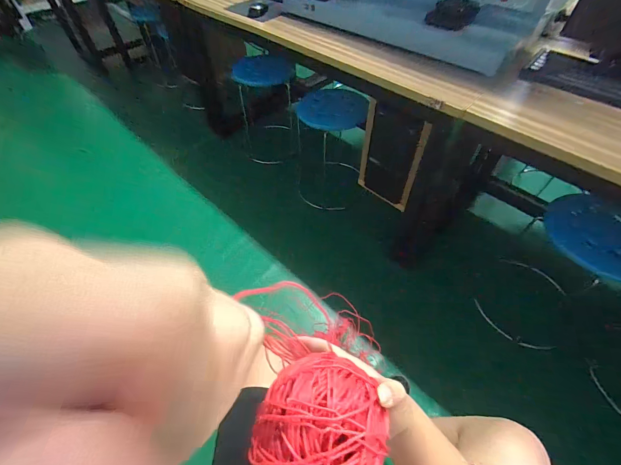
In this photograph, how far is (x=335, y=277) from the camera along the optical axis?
1.55 meters

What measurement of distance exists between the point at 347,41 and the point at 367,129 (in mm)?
420

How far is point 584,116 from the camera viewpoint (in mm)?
800

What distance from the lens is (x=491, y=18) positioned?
917 mm

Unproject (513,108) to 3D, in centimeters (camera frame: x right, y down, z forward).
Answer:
(62.7, -38.3, 92.9)

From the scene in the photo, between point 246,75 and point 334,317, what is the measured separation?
1305mm

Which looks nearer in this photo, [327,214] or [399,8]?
[399,8]

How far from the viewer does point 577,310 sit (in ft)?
3.22

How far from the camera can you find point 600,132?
31.21 inches

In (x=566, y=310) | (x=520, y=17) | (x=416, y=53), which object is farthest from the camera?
(x=416, y=53)

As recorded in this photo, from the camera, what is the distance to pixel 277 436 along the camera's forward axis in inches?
9.47

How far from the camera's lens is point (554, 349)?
102.0 centimetres

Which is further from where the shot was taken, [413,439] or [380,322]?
[380,322]

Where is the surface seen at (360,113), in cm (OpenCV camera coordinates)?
(22.0, -52.2, 132.1)

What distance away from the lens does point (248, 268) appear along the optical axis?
1.28 m

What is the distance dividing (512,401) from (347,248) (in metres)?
0.87

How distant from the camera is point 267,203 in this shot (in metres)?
1.87

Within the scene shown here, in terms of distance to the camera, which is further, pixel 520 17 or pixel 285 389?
pixel 520 17

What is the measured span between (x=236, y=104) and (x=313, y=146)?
56.7 centimetres

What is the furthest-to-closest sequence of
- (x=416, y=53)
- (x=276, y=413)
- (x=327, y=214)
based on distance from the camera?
(x=327, y=214), (x=416, y=53), (x=276, y=413)

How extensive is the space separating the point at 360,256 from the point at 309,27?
3.318 ft

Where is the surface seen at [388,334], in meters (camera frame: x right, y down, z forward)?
(0.346, 0.448, 1.326)

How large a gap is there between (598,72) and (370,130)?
0.77 meters
